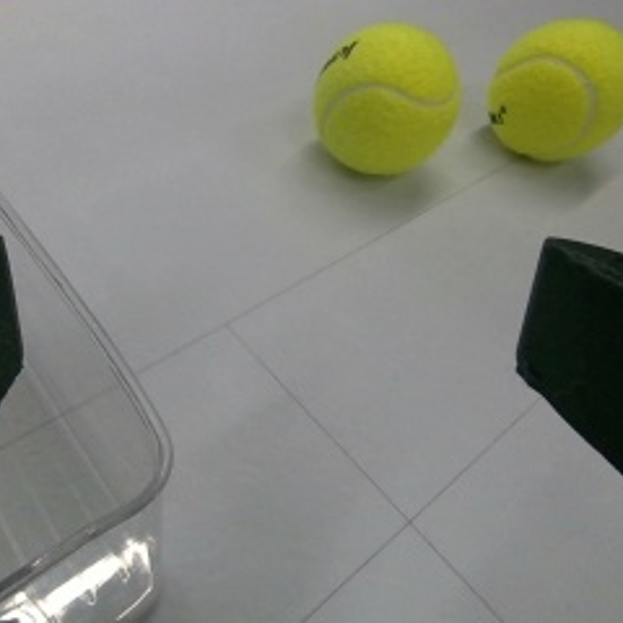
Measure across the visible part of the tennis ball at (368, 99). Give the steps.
Real size ~ 6.1 cm
Endpoints: (315, 99), (458, 99)
Apparent size = 458 - 315 = 143 px
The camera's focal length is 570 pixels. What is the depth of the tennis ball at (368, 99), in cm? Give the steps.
Distance from the camera = focal length * real size / apparent size = 570 * 6.1 / 143 = 24.3 cm
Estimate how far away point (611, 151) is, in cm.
31.3
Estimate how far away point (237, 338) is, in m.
0.21
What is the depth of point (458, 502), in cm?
17.5
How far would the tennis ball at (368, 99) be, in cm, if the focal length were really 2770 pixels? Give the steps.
Distance from the camera = focal length * real size / apparent size = 2770 * 6.1 / 143 = 118.2 cm
